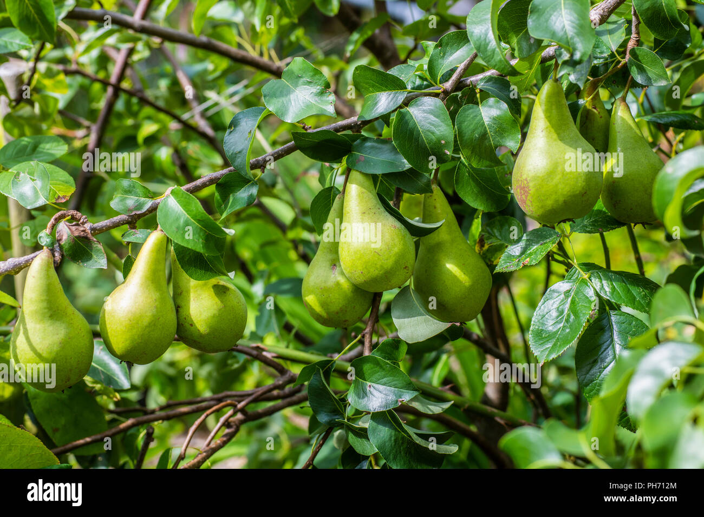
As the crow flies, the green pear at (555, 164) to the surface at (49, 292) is 37 centimeters.
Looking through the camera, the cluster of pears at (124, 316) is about 56 centimeters away.
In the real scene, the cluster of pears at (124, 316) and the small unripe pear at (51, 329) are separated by 5 centimeters, point to point.
